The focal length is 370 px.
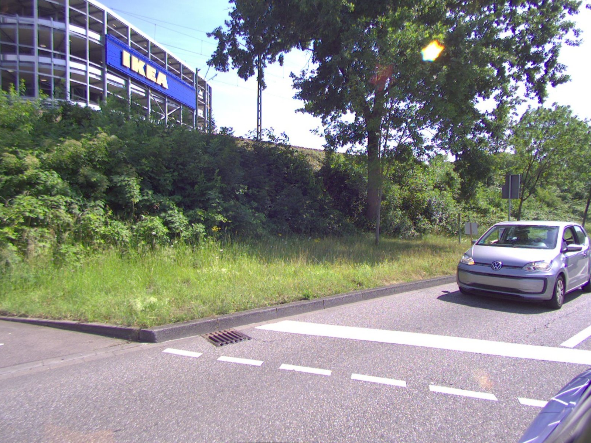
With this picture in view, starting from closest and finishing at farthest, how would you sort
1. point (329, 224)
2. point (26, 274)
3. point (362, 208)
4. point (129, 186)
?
point (26, 274) < point (129, 186) < point (329, 224) < point (362, 208)

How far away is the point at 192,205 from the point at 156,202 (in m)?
1.71

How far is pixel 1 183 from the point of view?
304 inches

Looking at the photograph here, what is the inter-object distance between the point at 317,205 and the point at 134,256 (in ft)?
37.3

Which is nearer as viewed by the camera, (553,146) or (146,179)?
(146,179)

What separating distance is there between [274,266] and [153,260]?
106 inches

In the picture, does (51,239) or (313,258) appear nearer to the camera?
(51,239)

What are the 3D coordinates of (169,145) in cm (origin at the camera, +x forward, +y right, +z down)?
(1113, -392, -228)

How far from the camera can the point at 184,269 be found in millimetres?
7925

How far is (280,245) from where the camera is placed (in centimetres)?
1074

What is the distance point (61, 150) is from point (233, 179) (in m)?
5.02

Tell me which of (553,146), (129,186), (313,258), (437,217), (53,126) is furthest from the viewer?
(553,146)

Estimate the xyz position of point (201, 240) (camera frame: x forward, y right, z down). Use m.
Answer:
(9.30, -2.44, 0.48)

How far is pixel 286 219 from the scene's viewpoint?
14.2 metres

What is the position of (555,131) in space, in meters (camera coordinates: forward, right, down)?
(23.03, 15.47, -5.20)

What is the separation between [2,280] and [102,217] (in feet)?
12.0

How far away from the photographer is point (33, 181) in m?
7.70

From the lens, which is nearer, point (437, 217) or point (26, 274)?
point (26, 274)

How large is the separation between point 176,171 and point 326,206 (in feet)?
28.0

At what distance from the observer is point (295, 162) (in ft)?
61.4

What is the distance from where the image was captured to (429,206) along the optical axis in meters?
22.3

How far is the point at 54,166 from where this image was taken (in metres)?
8.76

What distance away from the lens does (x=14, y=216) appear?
6.65m
